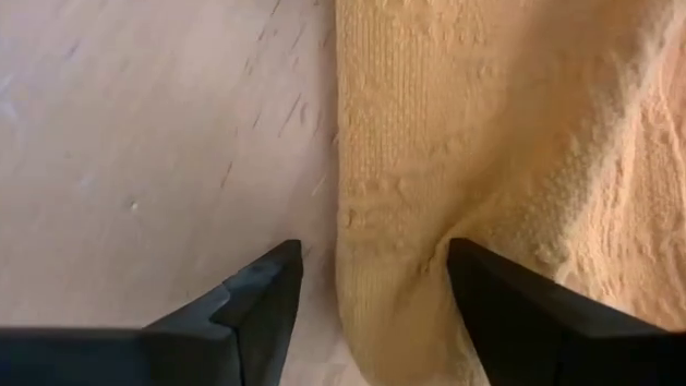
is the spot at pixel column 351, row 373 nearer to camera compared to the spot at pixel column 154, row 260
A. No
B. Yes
A.
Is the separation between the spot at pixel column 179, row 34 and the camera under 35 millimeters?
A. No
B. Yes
A.
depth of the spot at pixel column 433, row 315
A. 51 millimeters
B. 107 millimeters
B.
